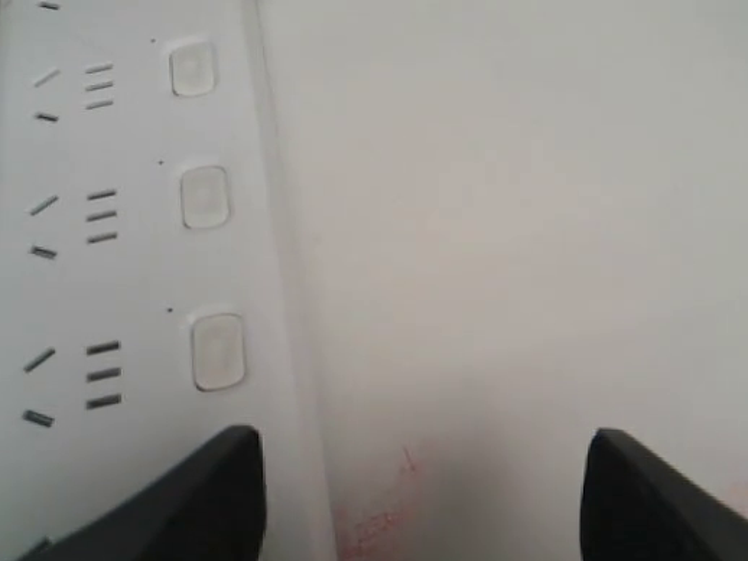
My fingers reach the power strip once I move 6.3 cm to the left, 1.8 cm up and 5.3 cm forward.
